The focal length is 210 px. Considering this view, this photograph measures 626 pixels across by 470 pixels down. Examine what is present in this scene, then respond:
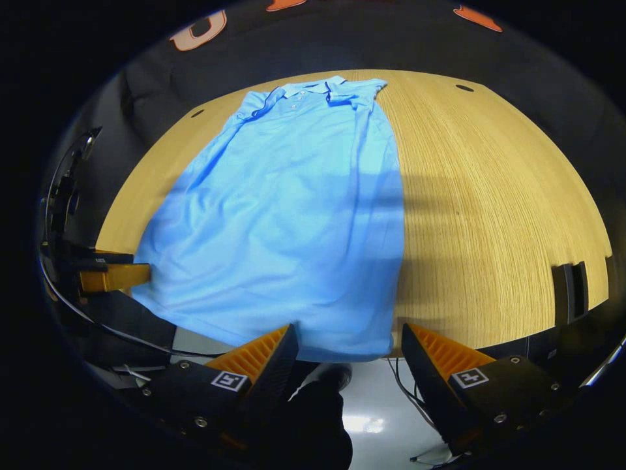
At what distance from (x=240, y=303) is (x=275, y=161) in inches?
7.09

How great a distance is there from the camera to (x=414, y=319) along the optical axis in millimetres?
128

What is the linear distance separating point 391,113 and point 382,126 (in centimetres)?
6.0

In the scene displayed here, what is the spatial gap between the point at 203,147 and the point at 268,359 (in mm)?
397

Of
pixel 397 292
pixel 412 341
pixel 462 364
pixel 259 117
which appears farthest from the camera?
pixel 259 117

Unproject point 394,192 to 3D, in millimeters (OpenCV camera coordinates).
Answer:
(73, -44, 177)

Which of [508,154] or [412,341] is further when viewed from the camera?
[508,154]

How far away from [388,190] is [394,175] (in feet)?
0.077

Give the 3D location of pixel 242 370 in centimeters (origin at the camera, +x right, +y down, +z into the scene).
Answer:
(-4.0, 7.8, 8.3)

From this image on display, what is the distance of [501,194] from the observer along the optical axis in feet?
0.502

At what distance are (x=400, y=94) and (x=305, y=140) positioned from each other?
0.244m

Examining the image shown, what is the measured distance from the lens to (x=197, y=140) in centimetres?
36.3

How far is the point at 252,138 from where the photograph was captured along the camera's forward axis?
28.1cm

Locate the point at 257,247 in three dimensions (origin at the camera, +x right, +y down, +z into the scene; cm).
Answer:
(-4.9, 1.2, 18.2)

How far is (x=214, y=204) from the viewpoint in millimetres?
219

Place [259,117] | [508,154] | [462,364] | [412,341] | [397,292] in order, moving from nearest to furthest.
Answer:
[462,364]
[412,341]
[397,292]
[508,154]
[259,117]

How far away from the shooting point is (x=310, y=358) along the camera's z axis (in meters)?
0.133

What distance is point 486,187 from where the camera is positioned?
0.162 m

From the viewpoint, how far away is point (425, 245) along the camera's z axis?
0.152 m

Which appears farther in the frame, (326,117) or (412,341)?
(326,117)

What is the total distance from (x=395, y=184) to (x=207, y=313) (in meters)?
0.220

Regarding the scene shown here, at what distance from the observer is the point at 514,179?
0.155 meters
